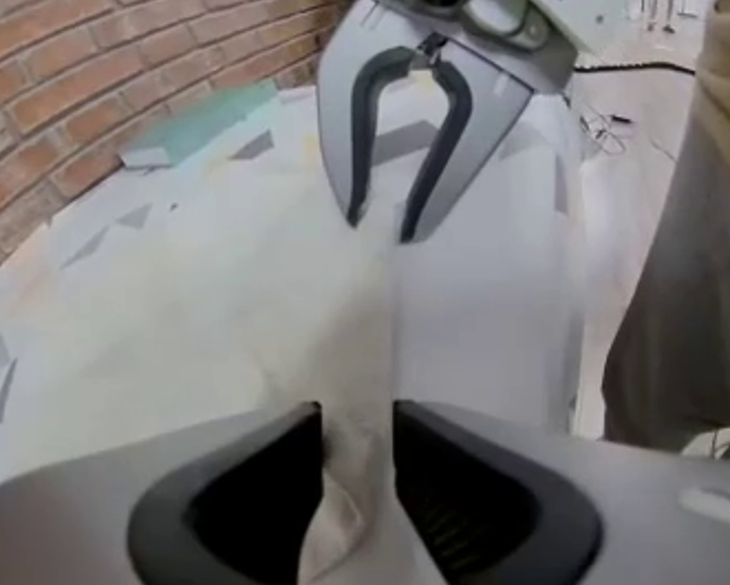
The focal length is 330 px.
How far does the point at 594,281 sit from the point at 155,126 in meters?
1.33

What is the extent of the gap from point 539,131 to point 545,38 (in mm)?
140

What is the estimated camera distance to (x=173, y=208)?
288mm

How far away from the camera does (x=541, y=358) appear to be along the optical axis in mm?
126

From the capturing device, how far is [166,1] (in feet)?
1.31

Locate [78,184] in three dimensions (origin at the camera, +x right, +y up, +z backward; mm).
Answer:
(-439, 151, -392)

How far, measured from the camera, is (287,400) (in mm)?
135

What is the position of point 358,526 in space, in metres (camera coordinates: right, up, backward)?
(-0.002, -0.077, -0.100)

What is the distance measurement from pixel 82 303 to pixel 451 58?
1.004 feet

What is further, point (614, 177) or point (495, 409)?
point (614, 177)

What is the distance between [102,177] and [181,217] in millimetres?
315

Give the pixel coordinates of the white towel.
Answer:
[362,566]

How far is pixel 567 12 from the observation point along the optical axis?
0.08 m

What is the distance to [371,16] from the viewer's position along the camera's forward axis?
0.12 metres

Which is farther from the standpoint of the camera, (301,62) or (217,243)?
(301,62)

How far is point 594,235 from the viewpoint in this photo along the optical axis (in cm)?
116.4

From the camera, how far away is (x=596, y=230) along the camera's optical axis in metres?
1.18

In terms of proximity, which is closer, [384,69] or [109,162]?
[384,69]
